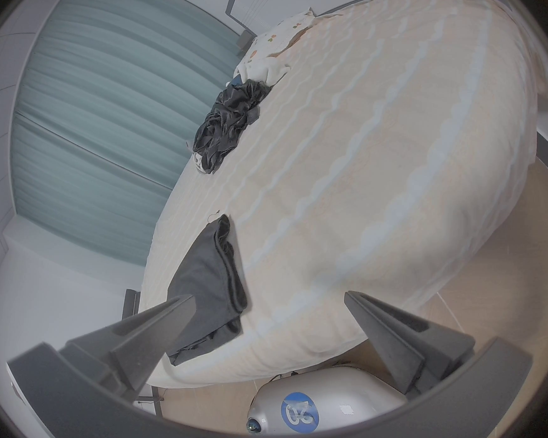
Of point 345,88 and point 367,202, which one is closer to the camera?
point 367,202

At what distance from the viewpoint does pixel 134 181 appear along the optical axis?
1.421m

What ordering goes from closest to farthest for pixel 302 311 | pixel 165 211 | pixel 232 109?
pixel 302 311
pixel 232 109
pixel 165 211

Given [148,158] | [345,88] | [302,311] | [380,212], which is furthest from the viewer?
[148,158]

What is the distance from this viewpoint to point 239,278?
204 mm

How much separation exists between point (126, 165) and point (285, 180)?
77.47 inches

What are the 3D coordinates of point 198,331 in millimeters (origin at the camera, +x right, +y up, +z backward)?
(-115, -175, -207)

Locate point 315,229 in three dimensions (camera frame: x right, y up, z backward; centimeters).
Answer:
(4.0, -1.0, -15.5)

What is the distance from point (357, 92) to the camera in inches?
6.55

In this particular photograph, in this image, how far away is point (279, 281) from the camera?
16.4 cm

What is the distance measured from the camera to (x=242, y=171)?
32.3 centimetres

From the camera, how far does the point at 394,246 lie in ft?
0.338

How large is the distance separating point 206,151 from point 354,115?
42.9cm

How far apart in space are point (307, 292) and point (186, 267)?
273mm

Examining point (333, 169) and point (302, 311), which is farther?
point (333, 169)

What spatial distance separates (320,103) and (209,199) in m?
0.337

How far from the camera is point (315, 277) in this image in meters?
0.138

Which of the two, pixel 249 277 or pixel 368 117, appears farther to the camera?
pixel 249 277

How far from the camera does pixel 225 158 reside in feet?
1.471

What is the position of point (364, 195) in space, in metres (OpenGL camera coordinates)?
(0.078, 0.020, -0.130)

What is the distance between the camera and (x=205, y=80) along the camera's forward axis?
1.115 meters

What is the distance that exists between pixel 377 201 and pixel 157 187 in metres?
2.059

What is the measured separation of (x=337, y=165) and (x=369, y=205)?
0.191 ft
